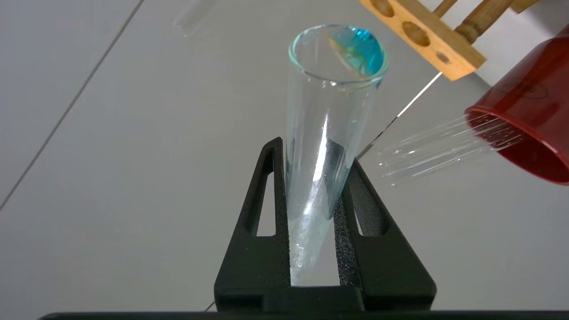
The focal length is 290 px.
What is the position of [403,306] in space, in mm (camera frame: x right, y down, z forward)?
(28, 35, 66)

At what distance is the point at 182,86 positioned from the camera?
0.45 m

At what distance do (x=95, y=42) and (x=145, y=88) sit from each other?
0.10 m

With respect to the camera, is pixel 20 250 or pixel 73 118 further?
pixel 20 250

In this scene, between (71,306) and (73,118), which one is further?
(71,306)

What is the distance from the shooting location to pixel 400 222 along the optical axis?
40.8 cm

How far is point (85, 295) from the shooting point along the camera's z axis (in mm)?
545

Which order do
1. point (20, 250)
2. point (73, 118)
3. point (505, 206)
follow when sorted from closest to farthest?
point (505, 206)
point (73, 118)
point (20, 250)

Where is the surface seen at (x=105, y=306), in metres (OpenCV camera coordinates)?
(-0.336, 0.282, 0.541)

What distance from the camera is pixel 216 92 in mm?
441

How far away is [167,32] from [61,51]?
0.584 ft

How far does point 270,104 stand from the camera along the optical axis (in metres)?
0.43

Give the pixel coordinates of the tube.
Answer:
(328, 134)

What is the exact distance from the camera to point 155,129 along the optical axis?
0.47 meters

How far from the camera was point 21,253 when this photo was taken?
55.2cm

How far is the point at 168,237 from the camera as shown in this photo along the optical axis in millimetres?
492

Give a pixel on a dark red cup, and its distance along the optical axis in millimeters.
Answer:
[524, 129], 175 millimeters

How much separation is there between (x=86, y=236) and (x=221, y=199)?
279 mm

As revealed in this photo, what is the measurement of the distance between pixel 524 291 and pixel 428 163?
0.692ft
